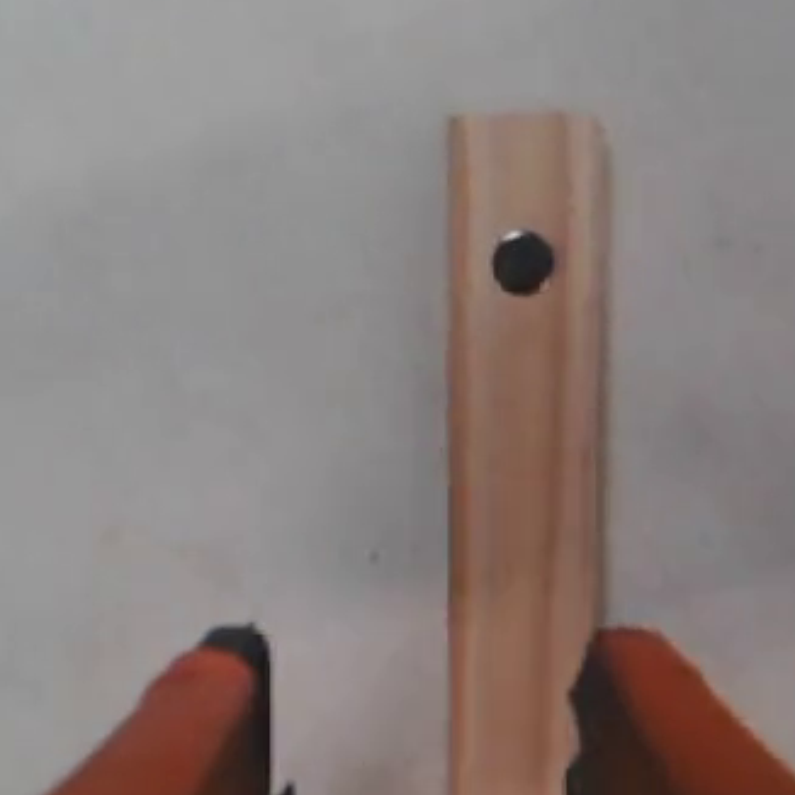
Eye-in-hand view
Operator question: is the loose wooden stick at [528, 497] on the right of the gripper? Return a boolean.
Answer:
True
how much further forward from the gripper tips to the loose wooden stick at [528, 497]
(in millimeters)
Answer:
Roughly 33 mm ahead of the tips.
